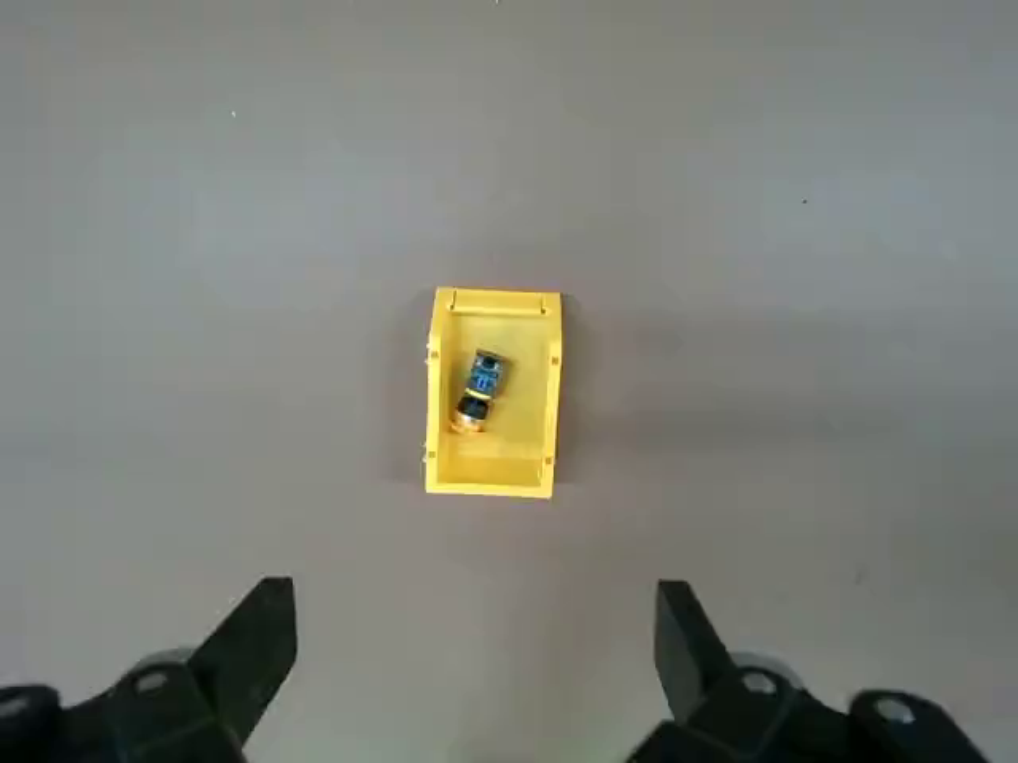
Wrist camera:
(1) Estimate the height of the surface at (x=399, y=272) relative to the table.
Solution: ~0.000 metres
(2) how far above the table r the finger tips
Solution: ~0.452 metres
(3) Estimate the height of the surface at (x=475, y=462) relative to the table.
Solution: ~0.023 metres
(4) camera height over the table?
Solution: ~0.595 metres
